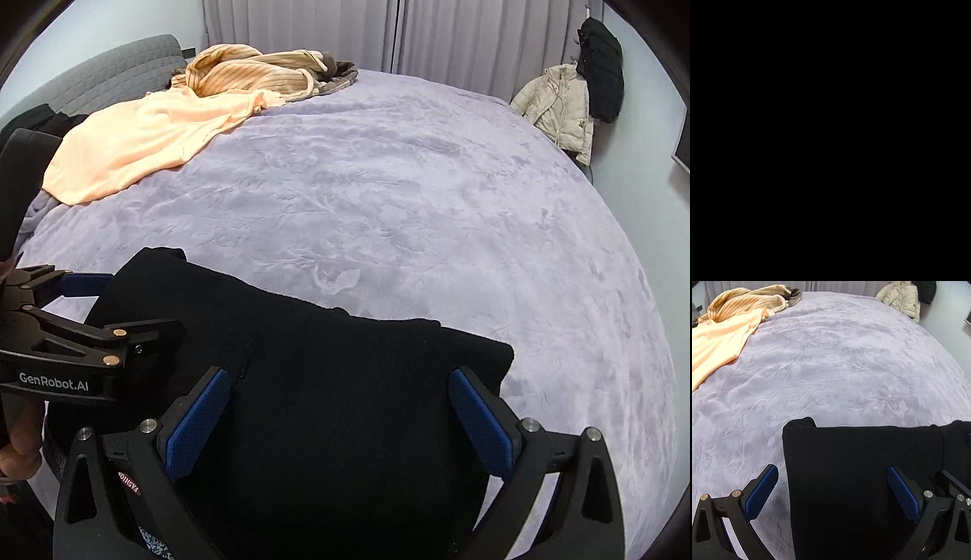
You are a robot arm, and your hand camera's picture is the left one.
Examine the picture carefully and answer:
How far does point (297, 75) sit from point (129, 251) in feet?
2.310

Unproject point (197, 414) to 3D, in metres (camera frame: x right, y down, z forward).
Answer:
(-0.049, 0.042, 0.076)

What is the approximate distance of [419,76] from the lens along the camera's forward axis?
113.7cm

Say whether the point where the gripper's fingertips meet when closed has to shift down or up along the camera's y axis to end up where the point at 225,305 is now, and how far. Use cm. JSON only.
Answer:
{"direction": "up", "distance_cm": 3.0}

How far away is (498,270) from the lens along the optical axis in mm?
214

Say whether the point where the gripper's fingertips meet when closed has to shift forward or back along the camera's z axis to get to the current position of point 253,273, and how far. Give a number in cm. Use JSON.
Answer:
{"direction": "forward", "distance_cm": 8.6}

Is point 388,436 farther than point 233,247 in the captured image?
No

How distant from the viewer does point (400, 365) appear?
115mm

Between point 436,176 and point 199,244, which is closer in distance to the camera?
point 199,244

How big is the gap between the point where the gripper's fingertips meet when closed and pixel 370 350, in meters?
0.019

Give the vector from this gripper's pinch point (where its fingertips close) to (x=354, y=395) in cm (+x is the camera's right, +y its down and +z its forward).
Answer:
(0.7, 0.7, -2.1)

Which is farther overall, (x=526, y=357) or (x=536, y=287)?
(x=536, y=287)

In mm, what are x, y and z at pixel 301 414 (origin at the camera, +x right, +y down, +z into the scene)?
(-15, 51, 104)

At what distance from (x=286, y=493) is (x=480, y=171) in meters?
0.439

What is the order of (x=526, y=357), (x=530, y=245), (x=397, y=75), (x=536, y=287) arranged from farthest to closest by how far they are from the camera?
(x=397, y=75), (x=530, y=245), (x=536, y=287), (x=526, y=357)

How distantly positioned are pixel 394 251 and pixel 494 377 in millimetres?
144

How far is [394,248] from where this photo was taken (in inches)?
9.01

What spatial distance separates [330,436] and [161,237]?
279mm

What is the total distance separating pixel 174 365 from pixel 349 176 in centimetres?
27.2

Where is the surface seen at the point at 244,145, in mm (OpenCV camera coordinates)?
(-148, -238, 358)

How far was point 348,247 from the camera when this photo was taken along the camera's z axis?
0.755ft

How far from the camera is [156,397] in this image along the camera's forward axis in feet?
0.362

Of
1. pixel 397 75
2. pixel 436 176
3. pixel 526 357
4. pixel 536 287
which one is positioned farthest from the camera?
pixel 397 75

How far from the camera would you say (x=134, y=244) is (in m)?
0.245

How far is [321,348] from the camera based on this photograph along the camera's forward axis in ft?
0.403

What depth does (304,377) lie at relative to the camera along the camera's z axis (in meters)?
0.115

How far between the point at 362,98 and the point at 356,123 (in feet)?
1.002
